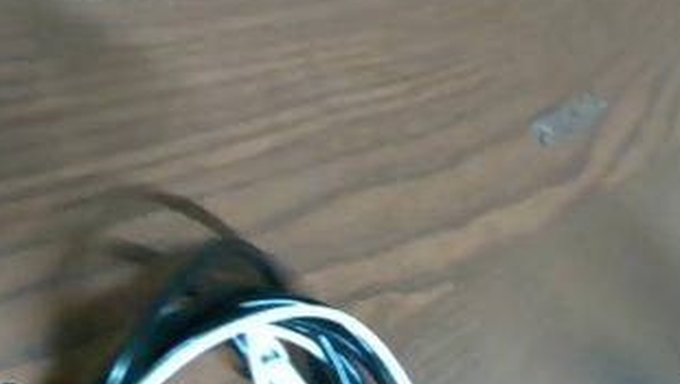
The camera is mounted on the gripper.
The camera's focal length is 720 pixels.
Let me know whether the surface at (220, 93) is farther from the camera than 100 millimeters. yep
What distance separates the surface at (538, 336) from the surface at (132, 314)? approx. 192 millimeters
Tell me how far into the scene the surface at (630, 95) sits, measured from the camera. approx. 439 millimeters
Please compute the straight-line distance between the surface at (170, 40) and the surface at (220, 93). approx. 24 millimeters
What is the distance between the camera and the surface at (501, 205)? approx. 331 millimeters
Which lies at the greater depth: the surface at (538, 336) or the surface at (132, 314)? the surface at (538, 336)
